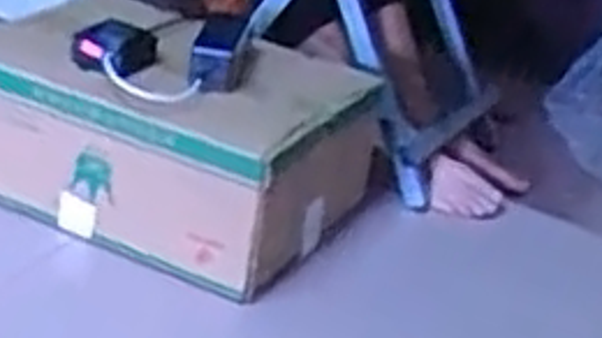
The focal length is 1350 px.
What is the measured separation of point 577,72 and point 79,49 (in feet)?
2.746

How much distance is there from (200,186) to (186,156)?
0.035 m

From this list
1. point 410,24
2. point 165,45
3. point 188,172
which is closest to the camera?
point 188,172

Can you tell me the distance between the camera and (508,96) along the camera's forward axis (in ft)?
6.330

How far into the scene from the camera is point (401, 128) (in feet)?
5.486

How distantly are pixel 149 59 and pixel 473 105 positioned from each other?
0.459m

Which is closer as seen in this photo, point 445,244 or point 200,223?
point 200,223

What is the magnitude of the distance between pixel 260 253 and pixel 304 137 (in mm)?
177

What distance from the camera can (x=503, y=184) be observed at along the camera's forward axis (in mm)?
1749

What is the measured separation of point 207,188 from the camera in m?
1.427

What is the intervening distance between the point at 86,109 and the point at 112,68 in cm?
5.5

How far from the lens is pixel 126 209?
1.476 m

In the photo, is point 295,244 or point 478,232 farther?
point 478,232

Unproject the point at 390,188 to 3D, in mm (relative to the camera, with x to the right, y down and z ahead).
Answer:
(110, 24, 1681)

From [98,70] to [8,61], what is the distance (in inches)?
5.20

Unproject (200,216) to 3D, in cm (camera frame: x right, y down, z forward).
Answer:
(-10.7, 5.0, 143.7)

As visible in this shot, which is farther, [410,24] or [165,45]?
[410,24]

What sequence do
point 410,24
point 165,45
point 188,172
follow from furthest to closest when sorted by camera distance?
point 410,24 → point 165,45 → point 188,172

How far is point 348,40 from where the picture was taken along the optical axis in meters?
1.699

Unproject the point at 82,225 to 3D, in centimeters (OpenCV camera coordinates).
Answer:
(-24.6, 6.3, 152.3)

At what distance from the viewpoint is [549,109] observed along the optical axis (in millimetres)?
1850

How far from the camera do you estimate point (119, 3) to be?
166.7 cm

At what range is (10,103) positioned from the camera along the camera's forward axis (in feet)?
4.982
